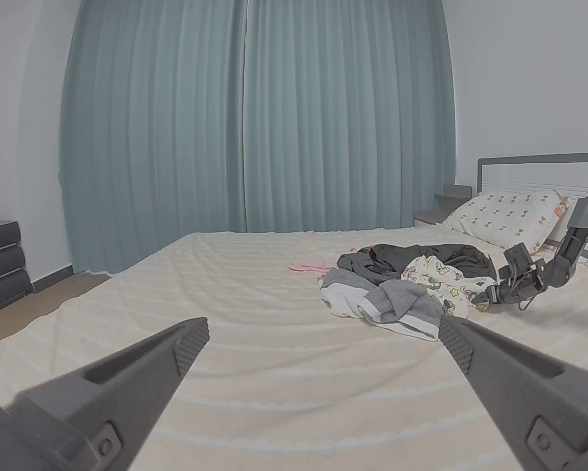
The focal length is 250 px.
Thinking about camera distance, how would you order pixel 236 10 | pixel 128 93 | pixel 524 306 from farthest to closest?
pixel 128 93
pixel 236 10
pixel 524 306

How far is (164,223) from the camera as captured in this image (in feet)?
5.832

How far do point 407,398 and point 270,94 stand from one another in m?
1.771

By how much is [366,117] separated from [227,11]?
1.351m

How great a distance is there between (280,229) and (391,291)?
128.7 centimetres

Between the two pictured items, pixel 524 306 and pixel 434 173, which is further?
pixel 434 173

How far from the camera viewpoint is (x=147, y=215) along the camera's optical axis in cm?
176.3

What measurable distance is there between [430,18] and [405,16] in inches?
10.00

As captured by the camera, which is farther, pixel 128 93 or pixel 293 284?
pixel 128 93

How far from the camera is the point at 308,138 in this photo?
163.9 cm

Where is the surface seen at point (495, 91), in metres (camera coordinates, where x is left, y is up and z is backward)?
(-1.286, 0.886, -1.090)

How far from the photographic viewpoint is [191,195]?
67.93 inches

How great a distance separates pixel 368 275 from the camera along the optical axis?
677 mm

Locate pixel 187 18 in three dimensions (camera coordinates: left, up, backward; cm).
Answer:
(87.4, 159.8, -138.2)

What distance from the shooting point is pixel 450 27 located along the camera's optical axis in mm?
1336

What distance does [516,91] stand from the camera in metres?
0.930

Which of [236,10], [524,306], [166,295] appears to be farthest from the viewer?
[236,10]

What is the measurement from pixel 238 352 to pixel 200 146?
1.530 meters

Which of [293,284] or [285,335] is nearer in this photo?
[285,335]

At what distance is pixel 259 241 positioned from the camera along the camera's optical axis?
137.6 cm

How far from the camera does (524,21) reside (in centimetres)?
67.8

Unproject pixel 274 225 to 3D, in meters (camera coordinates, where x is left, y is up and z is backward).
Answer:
(0.143, 0.072, -1.779)

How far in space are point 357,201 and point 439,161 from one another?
2.554 feet
